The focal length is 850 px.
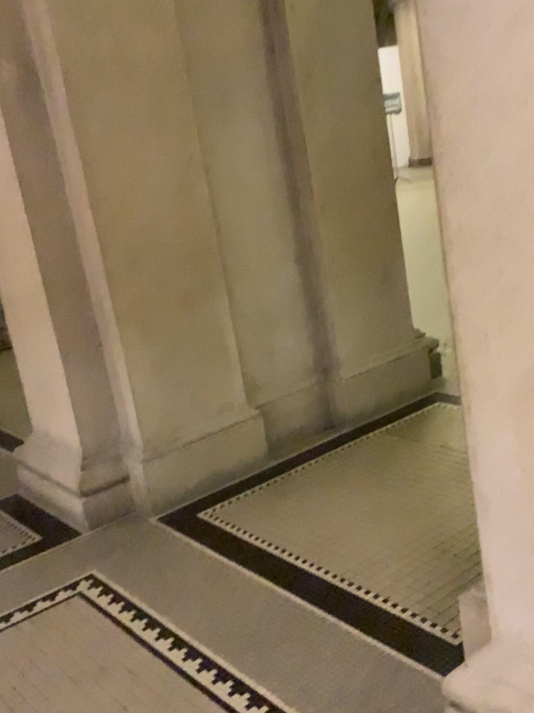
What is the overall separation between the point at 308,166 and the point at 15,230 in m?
1.32

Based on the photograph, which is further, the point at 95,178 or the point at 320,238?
the point at 320,238

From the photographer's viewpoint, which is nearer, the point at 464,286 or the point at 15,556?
the point at 464,286

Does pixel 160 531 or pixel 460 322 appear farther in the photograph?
pixel 160 531

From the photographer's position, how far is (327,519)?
3.17m

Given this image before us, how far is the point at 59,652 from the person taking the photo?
2.63 metres

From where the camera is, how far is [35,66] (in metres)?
3.15

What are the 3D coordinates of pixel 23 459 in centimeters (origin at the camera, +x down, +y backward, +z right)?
(44, -376, -105)

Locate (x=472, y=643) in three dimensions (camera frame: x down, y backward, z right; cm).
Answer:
(70, -209, 50)

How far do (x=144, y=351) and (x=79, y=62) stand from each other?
112cm

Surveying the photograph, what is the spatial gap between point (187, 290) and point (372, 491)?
1.10 meters

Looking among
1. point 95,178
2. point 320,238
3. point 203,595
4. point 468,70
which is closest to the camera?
point 468,70

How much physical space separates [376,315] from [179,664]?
220 cm

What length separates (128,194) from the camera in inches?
130

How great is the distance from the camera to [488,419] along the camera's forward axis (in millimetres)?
1675

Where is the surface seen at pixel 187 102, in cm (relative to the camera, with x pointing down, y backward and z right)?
(-104, -347, -32)

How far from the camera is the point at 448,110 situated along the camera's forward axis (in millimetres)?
1531

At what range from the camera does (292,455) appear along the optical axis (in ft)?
12.7

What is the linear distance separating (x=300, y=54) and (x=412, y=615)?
249 cm

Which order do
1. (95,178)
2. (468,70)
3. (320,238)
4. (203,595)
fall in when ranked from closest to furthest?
(468,70)
(203,595)
(95,178)
(320,238)

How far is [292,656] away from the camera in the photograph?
2.41 meters

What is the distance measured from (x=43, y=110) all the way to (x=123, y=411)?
1191 millimetres

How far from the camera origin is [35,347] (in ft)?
12.0
